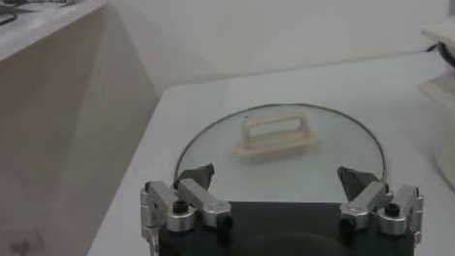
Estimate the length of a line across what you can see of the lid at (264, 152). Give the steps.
Real size ≈ 28.5 cm
Edges: (183, 152), (382, 152)
Size in pixels = 382 - 183 = 199 px
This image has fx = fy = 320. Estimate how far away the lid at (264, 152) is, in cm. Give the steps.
Distance from the camera = focal length * real size / size in pixels = 320 * 28.5 / 199 = 45.8 cm
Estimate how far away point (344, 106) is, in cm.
54.5
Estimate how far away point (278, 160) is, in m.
0.441
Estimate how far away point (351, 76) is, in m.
0.640
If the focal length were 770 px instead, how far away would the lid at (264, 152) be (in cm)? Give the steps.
Distance from the camera = focal length * real size / size in pixels = 770 * 28.5 / 199 = 110.3 cm
